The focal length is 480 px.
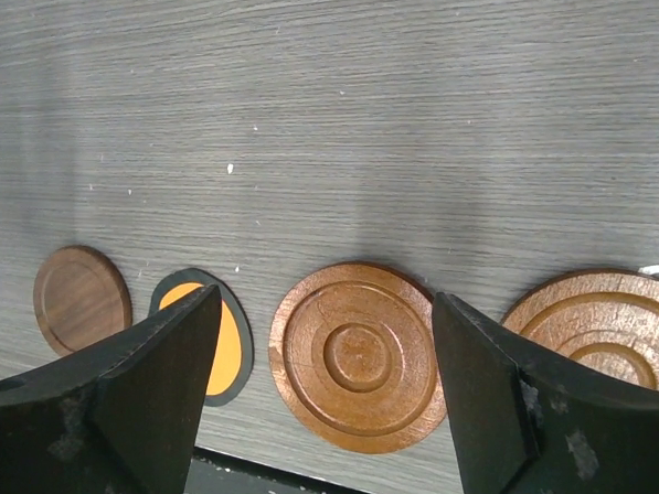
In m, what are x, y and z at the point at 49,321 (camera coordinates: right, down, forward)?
(-0.210, 0.056, 0.356)

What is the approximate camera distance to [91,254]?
33.3 cm

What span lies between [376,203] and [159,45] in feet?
0.563

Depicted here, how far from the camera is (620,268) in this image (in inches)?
8.68

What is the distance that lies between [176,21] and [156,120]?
61mm

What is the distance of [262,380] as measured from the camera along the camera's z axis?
0.990 ft

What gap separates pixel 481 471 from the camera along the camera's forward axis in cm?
10.1

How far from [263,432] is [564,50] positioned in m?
0.274

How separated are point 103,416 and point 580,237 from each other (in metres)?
0.218

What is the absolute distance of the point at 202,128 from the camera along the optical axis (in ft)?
0.964

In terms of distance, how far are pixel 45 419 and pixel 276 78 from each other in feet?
0.792

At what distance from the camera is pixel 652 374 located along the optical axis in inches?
8.33

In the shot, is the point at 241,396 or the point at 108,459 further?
the point at 241,396

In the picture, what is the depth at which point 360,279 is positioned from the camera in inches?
10.16

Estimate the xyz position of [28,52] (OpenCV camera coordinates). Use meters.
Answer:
(-0.215, -0.139, 0.338)

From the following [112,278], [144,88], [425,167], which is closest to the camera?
[425,167]

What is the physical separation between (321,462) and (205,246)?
0.502 feet

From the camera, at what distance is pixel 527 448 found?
7.8 cm

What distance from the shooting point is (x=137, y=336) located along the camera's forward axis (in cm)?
10.2

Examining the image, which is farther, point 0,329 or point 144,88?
point 0,329

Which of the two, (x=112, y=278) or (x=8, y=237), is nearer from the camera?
(x=112, y=278)

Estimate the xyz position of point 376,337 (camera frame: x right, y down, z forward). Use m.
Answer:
(0.026, 0.050, 0.263)

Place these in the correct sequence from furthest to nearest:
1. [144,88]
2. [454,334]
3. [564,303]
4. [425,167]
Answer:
[144,88] > [425,167] > [564,303] > [454,334]
